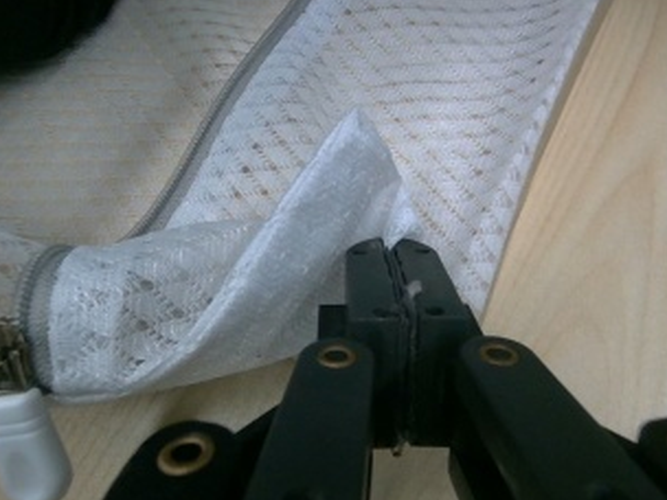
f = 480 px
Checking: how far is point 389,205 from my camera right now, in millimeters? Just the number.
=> 107
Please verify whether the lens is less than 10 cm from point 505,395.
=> yes
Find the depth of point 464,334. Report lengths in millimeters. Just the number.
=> 76
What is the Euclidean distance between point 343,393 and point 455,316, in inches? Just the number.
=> 1
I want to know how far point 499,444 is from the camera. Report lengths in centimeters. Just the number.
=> 6
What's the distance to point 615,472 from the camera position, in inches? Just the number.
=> 2
